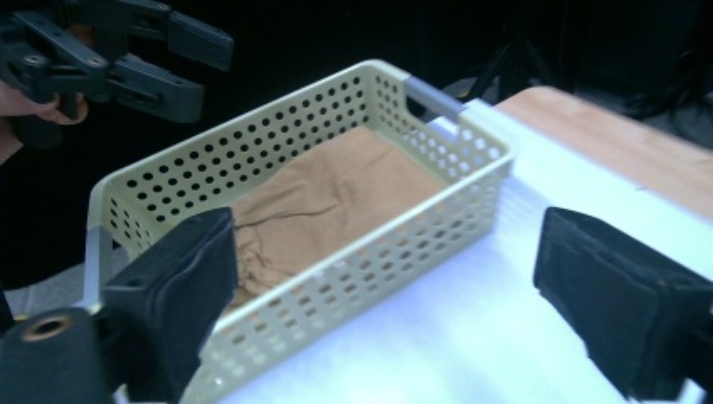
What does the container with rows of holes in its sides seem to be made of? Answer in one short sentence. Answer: It seems to be made of plastic.
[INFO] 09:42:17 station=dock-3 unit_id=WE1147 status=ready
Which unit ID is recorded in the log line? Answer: Unit ID WE1147
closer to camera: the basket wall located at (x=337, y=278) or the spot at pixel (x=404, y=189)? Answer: the basket wall located at (x=337, y=278)
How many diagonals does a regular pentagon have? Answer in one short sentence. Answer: A regular pentagon has five diagonals.
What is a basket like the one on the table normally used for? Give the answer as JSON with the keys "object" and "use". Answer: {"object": "basket", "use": "storing and carrying items"}
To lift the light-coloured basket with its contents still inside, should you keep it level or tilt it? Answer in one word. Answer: Level
